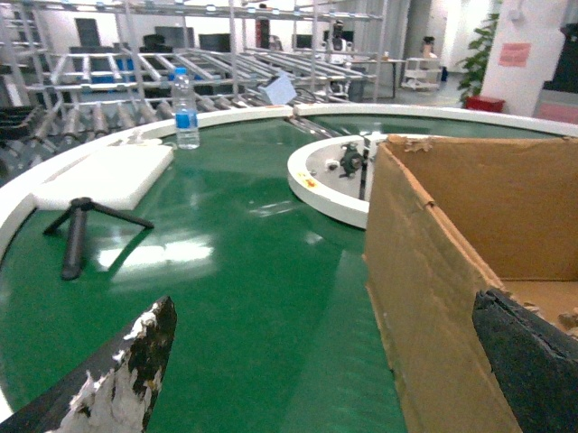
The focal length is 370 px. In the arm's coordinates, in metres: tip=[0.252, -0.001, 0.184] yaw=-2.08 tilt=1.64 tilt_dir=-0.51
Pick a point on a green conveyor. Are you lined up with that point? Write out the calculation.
Green conveyor: at (235, 270)
Spot straight below the gripper: below the picture
Gap right in the picture ≈ -0.093 m
Gap up in the picture ≈ 0.366 m
Picture right, in the arm's axes = (cos(yaw), sin(yaw)) = (cos(-2.08), sin(-2.08)) = (-0.487, -0.873)
Picture up, in the arm's axes = (-sin(yaw), cos(yaw)) = (0.873, -0.487)
Move = gap right × picture right + gap up × picture up = -0.093 × (-0.487, -0.873) + 0.366 × (0.873, -0.487) = (0.365, -0.097) m
Target = tip + move = (0.252, -0.001) + (0.365, -0.097) = (0.617, -0.098) m
Distance to move = √(0.365² + (-0.097)²) = 0.378 m
Lined up (within 0.02 m)? 0.378 ≥ 0.02, so no
